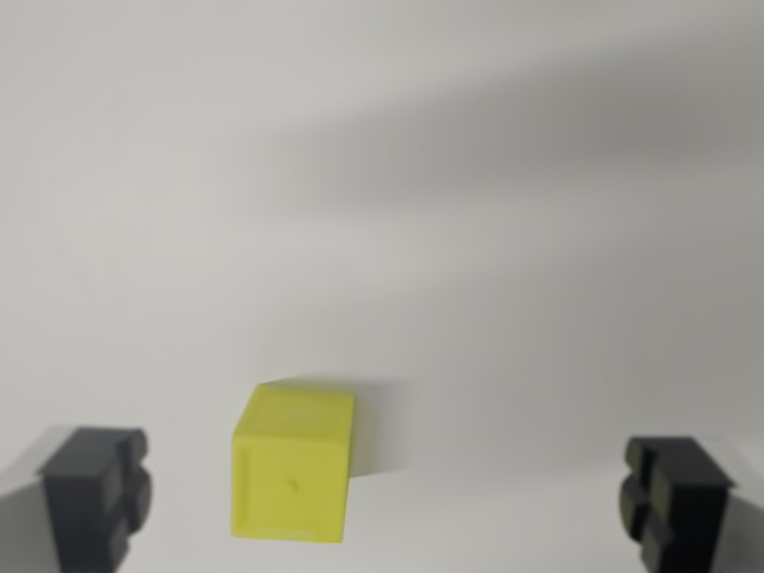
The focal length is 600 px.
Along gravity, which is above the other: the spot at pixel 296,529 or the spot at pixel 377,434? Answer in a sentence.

The spot at pixel 296,529 is higher.

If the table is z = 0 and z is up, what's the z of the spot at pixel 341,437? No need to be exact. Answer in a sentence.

It's 5 centimetres up.

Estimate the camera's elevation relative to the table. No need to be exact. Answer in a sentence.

The camera is at 30 centimetres.

